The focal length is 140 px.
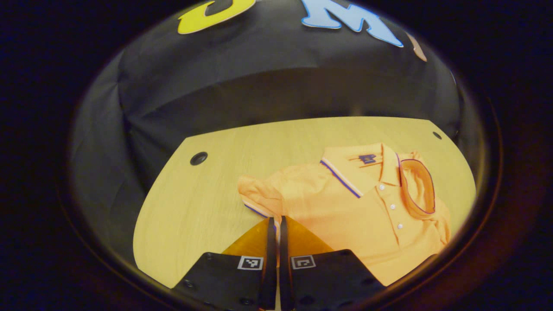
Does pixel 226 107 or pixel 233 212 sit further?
pixel 226 107

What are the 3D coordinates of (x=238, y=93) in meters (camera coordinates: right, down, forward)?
(-0.116, -0.229, 0.369)

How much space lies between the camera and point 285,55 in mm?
287

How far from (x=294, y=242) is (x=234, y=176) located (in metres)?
0.21

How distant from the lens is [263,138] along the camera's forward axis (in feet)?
1.19

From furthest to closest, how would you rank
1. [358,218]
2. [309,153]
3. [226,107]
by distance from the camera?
[226,107] > [309,153] > [358,218]

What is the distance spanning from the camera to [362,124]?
368mm

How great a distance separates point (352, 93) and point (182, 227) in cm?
58.4

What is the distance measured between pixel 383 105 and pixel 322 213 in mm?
481

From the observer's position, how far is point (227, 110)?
1.333 feet

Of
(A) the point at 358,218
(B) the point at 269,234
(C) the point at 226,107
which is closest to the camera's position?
(B) the point at 269,234

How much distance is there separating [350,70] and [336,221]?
0.45 m

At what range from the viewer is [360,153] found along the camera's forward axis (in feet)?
0.85

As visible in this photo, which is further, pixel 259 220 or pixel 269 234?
pixel 259 220

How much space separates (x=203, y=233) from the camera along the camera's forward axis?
17.5 cm

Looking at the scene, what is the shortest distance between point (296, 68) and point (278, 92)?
10.3 cm

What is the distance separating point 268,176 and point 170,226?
9.37 inches

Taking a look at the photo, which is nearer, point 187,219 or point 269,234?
point 269,234

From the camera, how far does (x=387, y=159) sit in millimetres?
225

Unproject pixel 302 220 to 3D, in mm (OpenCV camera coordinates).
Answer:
(37, 98, 175)

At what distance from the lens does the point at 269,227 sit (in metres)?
0.12

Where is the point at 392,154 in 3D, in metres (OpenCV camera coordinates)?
(0.264, -0.011, 0.233)

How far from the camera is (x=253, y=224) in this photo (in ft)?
0.61
